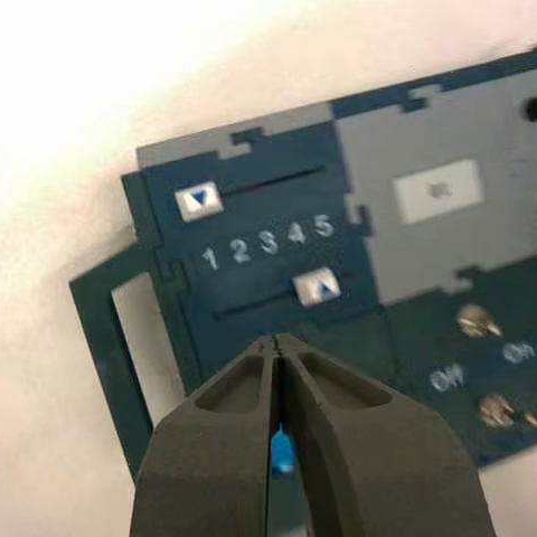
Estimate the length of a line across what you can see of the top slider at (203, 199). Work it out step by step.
True span ≈ 2.0 cm
Edges: (179, 208), (219, 194)
Span in the image = √((219 − 179)² + (208 − 194)²) = 42 px
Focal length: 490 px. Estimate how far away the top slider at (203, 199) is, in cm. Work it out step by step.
Depth = focal length × true span ÷ span in the image = 490 × 2.0 ÷ 42 = 23.3 cm
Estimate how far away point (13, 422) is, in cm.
30.5
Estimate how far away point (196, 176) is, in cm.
23.2
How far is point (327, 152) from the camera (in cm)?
24.5
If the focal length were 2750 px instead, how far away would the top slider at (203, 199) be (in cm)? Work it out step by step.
Depth = focal length × true span ÷ span in the image = 2750 × 2.0 ÷ 42 = 131.0 cm
